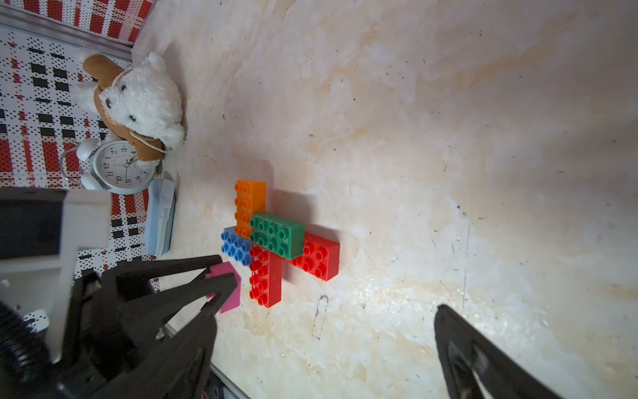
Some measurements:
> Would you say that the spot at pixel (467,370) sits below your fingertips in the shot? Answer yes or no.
Yes.
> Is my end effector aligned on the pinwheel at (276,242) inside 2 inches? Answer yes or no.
No.
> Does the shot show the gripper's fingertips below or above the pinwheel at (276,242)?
Below.
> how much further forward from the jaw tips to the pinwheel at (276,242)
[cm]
12.1 centimeters.
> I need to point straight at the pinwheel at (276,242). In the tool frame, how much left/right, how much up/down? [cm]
Left: 4.6 centimeters, down: 5.3 centimeters.
